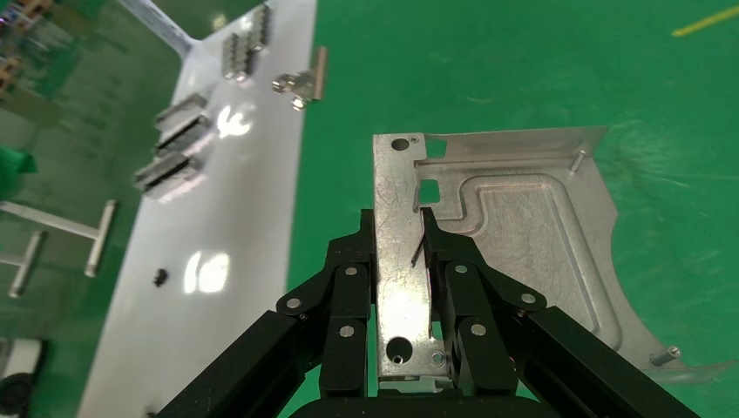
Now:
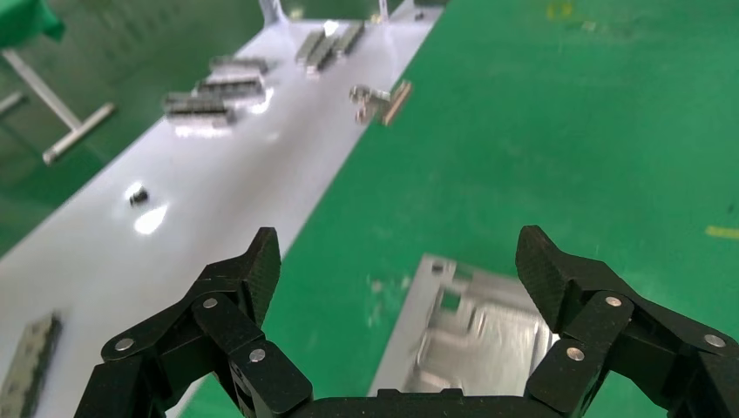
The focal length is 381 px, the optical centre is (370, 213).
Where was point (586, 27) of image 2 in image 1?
out of view
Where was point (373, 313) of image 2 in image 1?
hidden
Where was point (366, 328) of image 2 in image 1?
hidden
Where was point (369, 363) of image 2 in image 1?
hidden
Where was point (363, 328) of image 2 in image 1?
hidden
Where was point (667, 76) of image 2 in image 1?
out of view
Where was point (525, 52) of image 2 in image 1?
out of view
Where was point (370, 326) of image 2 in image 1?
hidden
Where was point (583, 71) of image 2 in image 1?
out of view
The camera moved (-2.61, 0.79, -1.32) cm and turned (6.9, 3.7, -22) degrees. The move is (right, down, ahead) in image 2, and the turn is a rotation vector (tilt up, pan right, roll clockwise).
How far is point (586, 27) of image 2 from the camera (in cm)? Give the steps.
Match in image 1: out of view, so can't triangulate
Estimated depth ≈ 43.6 cm
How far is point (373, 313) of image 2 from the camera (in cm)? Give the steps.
Match in image 1: hidden, so can't triangulate
Estimated depth ≈ 27.8 cm
